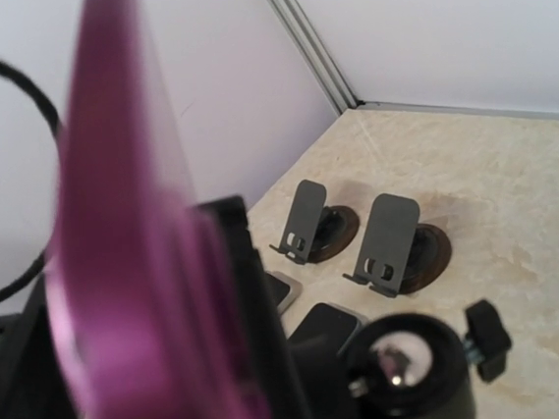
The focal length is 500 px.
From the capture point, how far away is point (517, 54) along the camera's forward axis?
1.838 feet

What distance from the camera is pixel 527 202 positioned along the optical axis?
1.591 feet

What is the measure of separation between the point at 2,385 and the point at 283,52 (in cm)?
76.6

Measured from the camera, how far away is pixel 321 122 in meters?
0.90

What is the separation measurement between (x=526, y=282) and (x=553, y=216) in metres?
0.08

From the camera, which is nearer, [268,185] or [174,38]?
[174,38]

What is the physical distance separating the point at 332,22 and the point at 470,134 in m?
0.30

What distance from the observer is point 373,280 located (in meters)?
0.51

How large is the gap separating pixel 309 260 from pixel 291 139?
0.32 metres

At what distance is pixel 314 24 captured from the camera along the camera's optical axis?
0.81 meters

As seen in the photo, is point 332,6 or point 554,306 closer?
point 554,306

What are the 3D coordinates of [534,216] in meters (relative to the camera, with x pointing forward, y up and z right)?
(0.466, -0.007, 0.254)

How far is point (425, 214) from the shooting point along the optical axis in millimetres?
560

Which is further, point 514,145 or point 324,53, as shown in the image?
point 324,53

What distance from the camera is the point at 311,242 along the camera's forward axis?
0.59m

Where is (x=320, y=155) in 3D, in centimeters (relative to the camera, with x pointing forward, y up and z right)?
(79.5, 8.6, 6.6)

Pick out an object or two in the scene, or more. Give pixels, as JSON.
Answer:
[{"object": "purple case", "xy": [124, 235]}]

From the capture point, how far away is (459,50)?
62.7 cm
